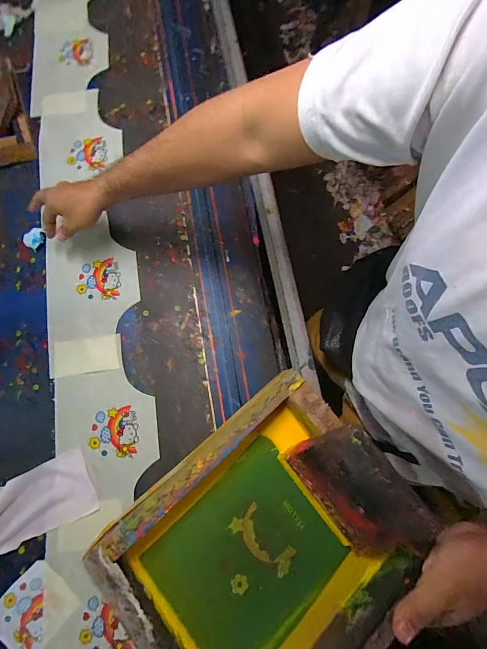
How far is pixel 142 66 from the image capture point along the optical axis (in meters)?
0.658

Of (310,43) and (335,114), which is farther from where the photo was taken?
(310,43)

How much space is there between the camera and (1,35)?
2.082 ft

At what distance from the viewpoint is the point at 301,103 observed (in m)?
0.266

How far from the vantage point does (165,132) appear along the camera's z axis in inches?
13.80

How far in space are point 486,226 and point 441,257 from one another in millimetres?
39

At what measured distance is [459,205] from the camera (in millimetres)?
219

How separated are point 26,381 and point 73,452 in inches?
5.72

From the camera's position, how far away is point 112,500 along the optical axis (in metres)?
0.489

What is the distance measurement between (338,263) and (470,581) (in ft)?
4.745

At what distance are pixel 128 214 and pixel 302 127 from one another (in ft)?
1.346

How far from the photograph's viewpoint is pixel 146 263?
571 mm

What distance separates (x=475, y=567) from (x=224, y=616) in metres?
0.246

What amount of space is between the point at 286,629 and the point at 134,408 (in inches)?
13.13

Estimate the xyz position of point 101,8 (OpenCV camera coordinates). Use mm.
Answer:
(-325, -716, 662)

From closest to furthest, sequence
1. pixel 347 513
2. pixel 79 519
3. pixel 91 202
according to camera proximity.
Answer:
pixel 347 513 → pixel 91 202 → pixel 79 519

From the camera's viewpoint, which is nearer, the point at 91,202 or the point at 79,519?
the point at 91,202

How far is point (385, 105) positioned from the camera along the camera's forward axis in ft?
0.749

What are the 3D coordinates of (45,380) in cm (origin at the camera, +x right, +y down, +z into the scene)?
(-34.2, 9.3, 51.5)

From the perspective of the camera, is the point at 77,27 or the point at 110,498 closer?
the point at 110,498

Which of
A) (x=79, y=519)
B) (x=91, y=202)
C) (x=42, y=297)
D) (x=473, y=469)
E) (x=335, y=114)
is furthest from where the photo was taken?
(x=42, y=297)

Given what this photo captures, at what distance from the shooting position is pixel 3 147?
54.9 centimetres

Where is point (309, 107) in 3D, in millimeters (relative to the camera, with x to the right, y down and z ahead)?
(51, -178, 261)
